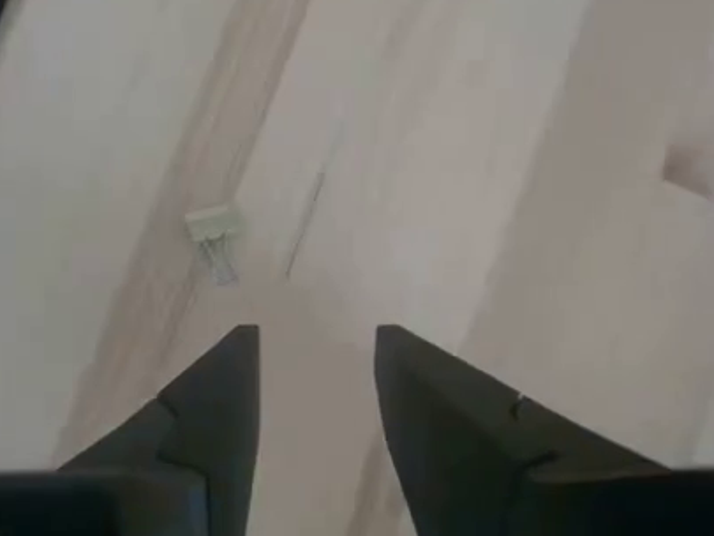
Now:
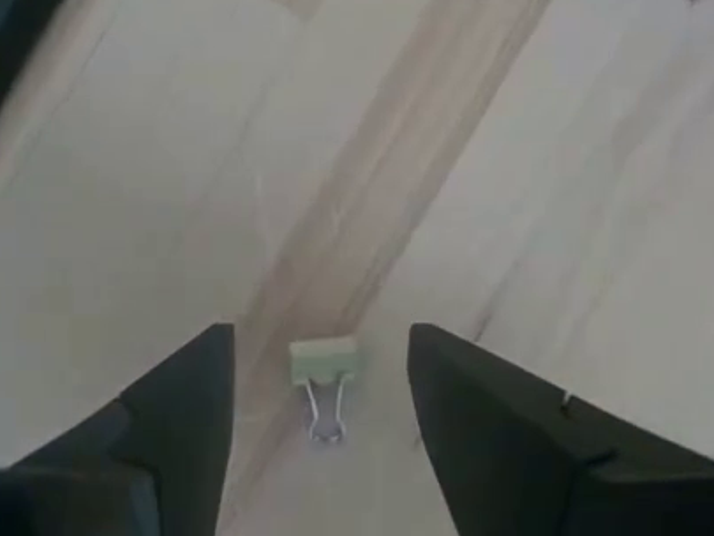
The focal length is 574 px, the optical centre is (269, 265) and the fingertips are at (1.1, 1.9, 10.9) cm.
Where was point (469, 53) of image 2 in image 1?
[274, 12]
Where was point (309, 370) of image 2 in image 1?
[204, 231]
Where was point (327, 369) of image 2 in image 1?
[215, 229]
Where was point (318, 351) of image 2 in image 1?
[206, 219]
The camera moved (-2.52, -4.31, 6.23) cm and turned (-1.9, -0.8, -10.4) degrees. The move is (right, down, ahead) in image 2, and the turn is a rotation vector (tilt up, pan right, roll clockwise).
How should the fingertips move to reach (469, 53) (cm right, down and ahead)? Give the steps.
Same point in image 1: (274, 12)
Lens distortion: small
Corrected for the turn = (274, 12) rotated by (1.9, 0.8, 10.4) degrees = (330, -5)
Parallax in x = 330 − 469 = -139 px
Pixels from centre = 330 − 269 = 61 px
Depth = (focal length × move right − pixels from centre × move ahead) ÷ parallax = (574 × (-2.52) − 61 × 6.23) ÷ (-139) = (-1446.48 − 380.03) ÷ (-139) = -1826.51 ÷ (-139) = 13.1 cm
Right of the camera = (x − centre x) × depth ÷ focal length = (469 − 269) × 13.1 ÷ 574 = 4.6 cm
Down from the camera = (y − centre y) × depth ÷ focal length = (53 − 265) × 13.1 ÷ 574 = -4.8 cm
Offset = (right, down, depth) − fingertips = (4.6, -4.8, 13.1) − (1.1, 1.9, 10.9) = (3.5, -6.7, 2.2) cm
Is that point where the fingertips would close? no
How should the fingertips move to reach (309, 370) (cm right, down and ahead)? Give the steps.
Same point in image 1: (204, 231)
Lens distortion: small
Corrected for the turn = (204, 231) rotated by (1.9, 0.8, 10.4) degrees = (221, 202)
Parallax in y = 202 − 370 = -168 px
Pixels from centre = 202 − 265 = -63 px
Depth = (focal length × move down − pixels from centre × move ahead) ÷ parallax = (574 × (-4.31) − (-63) × 6.23) ÷ (-168) = (-2473.94 − (-392.49)) ÷ (-168) = -2081.45 ÷ (-168) = 12.4 cm
Right of the camera = (x − centre x) × depth ÷ focal length = (309 − 269) × 12.4 ÷ 574 = 0.9 cm
Down from the camera = (y − centre y) × depth ÷ focal length = (370 − 265) × 12.4 ÷ 574 = 2.3 cm
Offset = (right, down, depth) − fingertips = (0.9, 2.3, 12.4) − (1.1, 1.9, 10.9) = (-0.2, 0.4, 1.5) cm
Is that point where the fingertips would close? maybe
